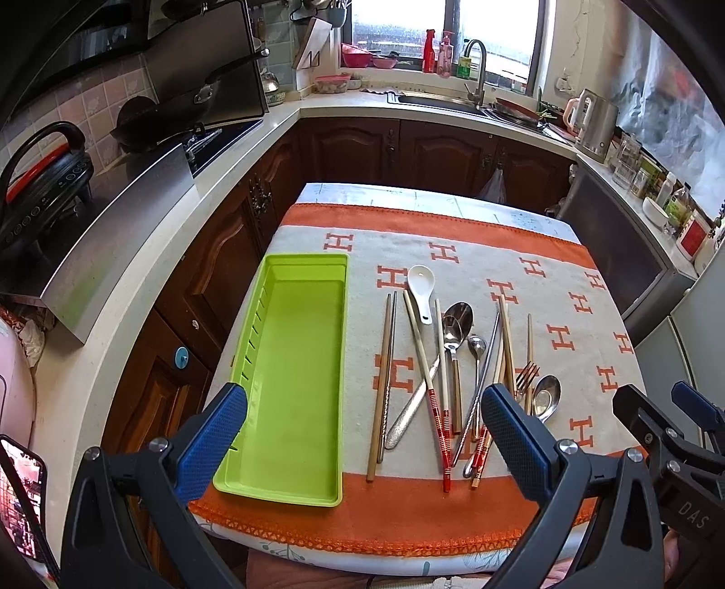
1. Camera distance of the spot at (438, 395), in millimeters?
Roughly 298 mm from the viewpoint.
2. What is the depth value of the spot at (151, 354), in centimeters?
It's 31.3 cm away.
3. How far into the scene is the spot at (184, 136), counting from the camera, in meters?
Estimated at 0.533 m.
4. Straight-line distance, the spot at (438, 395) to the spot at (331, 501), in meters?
Close to 0.165 m.
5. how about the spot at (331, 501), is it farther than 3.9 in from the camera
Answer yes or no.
Yes
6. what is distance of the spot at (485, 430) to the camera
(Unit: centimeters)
Its depth is about 26.4 cm.
